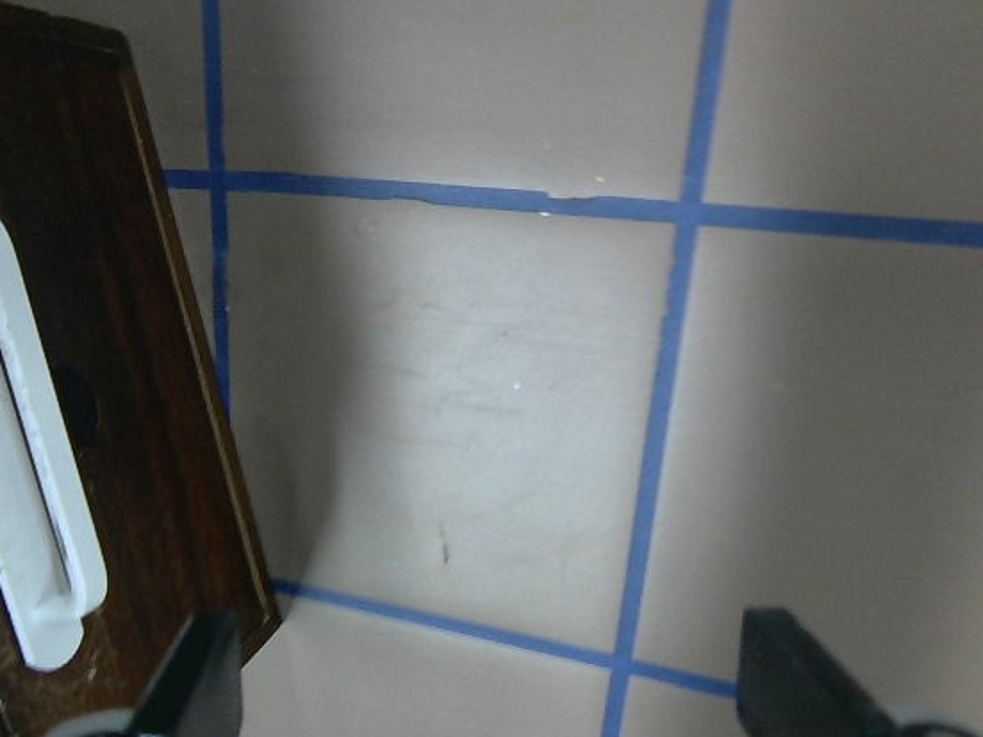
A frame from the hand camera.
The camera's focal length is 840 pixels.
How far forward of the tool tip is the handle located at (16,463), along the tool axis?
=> 157 millimetres
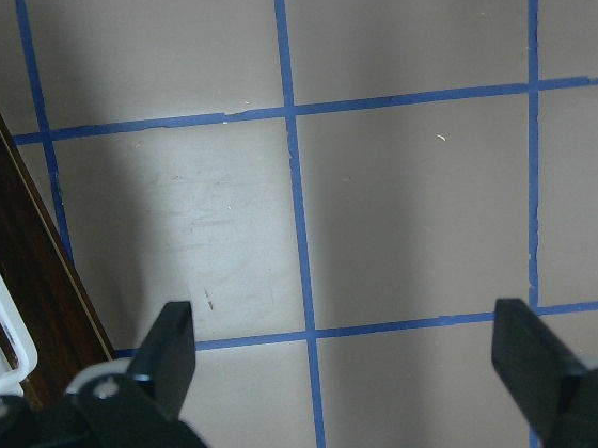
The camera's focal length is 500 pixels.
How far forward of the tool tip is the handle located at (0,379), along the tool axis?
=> 158 millimetres
